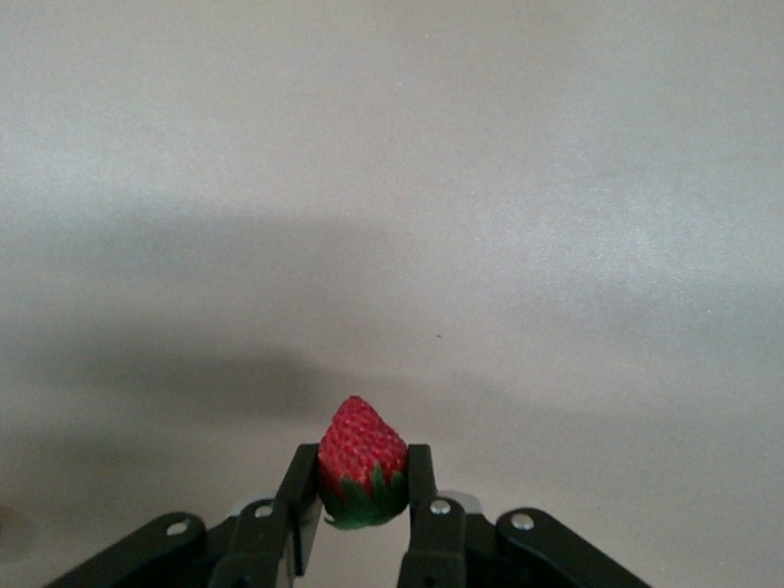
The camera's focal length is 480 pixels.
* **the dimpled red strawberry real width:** 1.0 inches
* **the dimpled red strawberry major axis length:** 1.5 inches
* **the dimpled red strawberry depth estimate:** 5.6 inches
